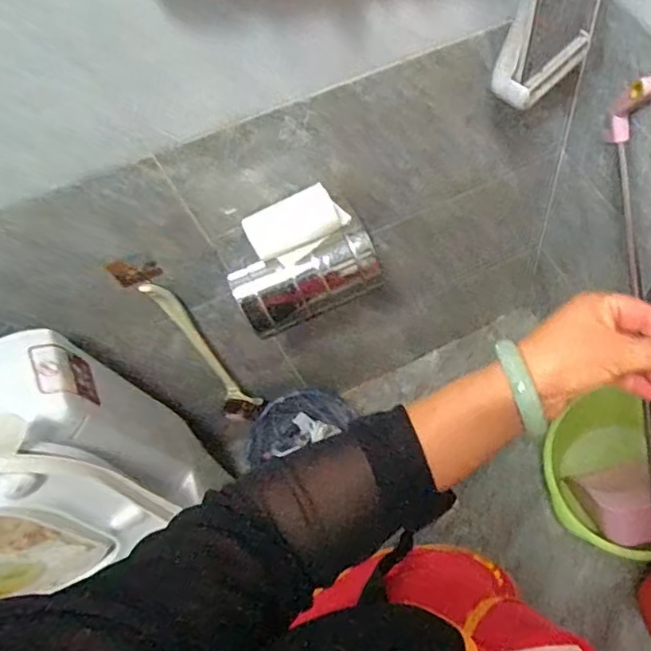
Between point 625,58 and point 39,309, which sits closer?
point 625,58

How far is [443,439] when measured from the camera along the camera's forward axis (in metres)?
0.345

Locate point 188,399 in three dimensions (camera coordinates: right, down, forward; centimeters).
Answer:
(-22.9, 13.2, 109.4)

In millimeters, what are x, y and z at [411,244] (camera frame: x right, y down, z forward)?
(160, -146, 1039)

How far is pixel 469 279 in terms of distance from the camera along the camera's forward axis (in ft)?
4.201

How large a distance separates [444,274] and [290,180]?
19.04 inches

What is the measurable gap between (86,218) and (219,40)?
0.276m

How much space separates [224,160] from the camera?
751 millimetres

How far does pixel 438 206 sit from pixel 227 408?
0.553 metres

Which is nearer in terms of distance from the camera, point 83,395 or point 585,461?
point 83,395

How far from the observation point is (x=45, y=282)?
0.811 m

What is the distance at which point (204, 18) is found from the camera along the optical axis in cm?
60.6

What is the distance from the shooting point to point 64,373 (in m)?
0.782

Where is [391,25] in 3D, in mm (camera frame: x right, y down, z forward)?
(80, -343, 666)

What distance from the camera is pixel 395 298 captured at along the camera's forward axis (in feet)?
3.791

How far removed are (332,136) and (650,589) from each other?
103.8cm

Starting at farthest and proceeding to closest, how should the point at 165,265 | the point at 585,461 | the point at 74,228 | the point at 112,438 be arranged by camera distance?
the point at 585,461 > the point at 112,438 > the point at 165,265 > the point at 74,228

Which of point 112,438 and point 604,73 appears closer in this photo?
point 604,73

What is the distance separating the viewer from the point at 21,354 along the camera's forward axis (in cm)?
77.7

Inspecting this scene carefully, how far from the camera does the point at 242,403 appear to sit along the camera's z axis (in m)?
1.185

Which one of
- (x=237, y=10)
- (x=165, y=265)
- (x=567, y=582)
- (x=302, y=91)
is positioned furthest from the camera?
(x=567, y=582)

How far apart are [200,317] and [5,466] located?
0.362 meters

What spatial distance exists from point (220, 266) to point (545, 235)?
0.656 metres
